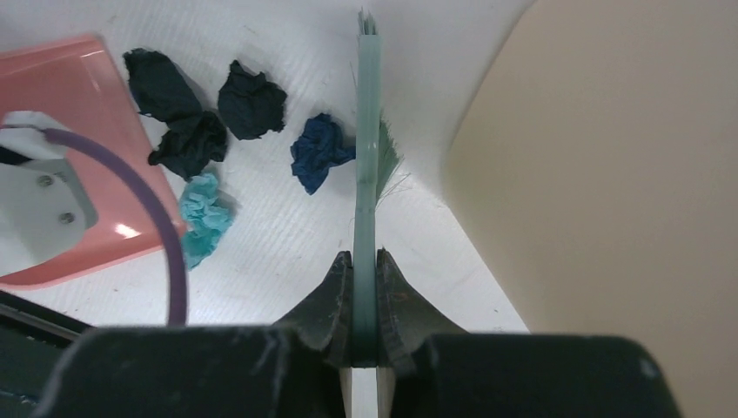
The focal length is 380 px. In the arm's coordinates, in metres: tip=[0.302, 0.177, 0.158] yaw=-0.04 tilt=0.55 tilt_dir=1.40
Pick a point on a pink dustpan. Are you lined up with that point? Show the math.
Pink dustpan: at (60, 77)
Where the gripper would land: (353, 174)
Offset right in the picture ≈ -0.192 m
Offset up in the picture ≈ 0.069 m
Picture right, in the arm's axes = (cos(yaw), sin(yaw)) = (cos(-0.04), sin(-0.04)) = (0.999, -0.040)
Picture up, in the arm's axes = (-sin(yaw), cos(yaw)) = (0.040, 0.999)
Move = offset right × picture right + offset up × picture up = -0.192 × (0.999, -0.040) + 0.069 × (0.040, 0.999) = (-0.189, 0.077) m
Goal = tip + move = (0.302, 0.177) + (-0.189, 0.077) = (0.113, 0.254) m
Distance to move = √((-0.189)² + 0.077²) = 0.204 m
Lined up (within 0.02 m)? 0.204 ≥ 0.02, so no
